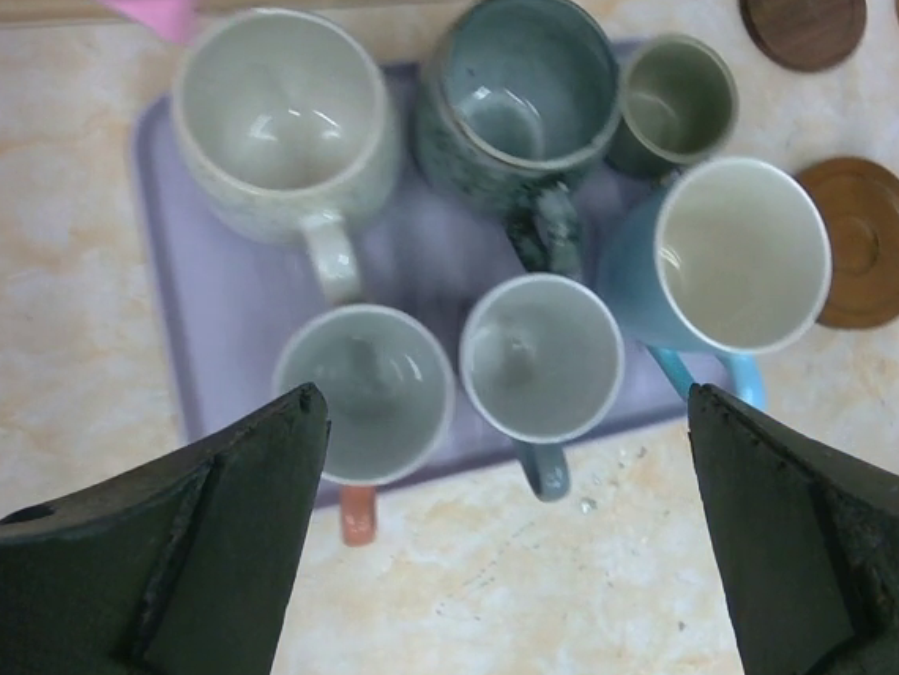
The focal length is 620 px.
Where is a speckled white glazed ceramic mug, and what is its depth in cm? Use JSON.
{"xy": [287, 134], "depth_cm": 31.5}
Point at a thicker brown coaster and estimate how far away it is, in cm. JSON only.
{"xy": [803, 8], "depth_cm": 38.9}
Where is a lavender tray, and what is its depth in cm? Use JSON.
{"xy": [235, 295], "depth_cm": 31.0}
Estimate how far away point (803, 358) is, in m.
0.38
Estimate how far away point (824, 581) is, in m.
0.09
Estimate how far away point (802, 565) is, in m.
0.09
